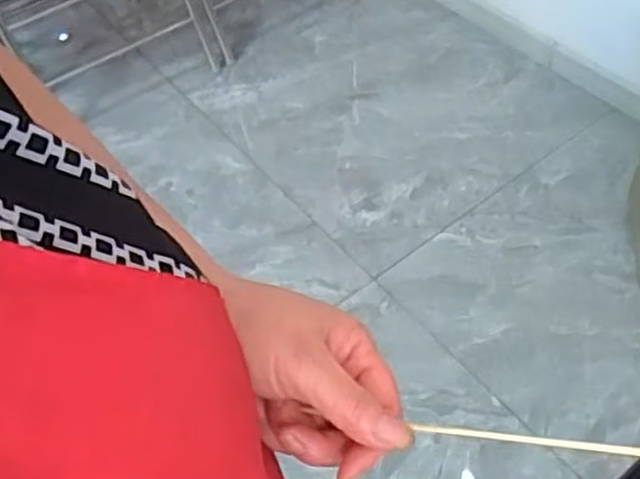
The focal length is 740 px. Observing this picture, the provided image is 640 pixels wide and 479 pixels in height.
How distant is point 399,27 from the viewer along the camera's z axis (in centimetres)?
207.0

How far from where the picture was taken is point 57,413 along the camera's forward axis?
0.640 feet

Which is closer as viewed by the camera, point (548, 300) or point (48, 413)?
point (48, 413)

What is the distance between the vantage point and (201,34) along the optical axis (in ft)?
6.802

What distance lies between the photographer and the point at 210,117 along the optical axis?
6.820 ft

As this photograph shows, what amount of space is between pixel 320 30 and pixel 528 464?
139.0cm

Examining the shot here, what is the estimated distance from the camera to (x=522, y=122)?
1686 millimetres

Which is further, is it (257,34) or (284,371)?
(257,34)

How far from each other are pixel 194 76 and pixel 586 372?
1.399 metres

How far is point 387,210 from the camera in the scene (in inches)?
63.77

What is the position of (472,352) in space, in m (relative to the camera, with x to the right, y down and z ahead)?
(0.291, 0.211, 1.375)

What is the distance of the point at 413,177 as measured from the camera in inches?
67.01

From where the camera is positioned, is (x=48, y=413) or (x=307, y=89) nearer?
(x=48, y=413)

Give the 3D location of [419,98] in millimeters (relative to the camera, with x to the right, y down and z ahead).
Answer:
(260, -360, 1877)

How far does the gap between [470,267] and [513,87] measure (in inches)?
20.77

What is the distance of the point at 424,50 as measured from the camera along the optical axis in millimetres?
1987

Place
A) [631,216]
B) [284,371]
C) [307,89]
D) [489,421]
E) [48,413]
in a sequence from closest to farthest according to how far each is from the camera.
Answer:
[48,413] → [284,371] → [489,421] → [631,216] → [307,89]

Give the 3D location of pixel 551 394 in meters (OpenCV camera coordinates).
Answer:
(0.409, 0.272, 1.270)

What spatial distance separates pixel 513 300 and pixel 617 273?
8.18 inches

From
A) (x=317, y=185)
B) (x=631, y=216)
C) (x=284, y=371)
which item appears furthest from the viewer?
(x=317, y=185)

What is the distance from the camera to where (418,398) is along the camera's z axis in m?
1.308

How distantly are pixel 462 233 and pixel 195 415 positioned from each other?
4.496ft

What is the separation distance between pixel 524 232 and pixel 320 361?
1.259 m
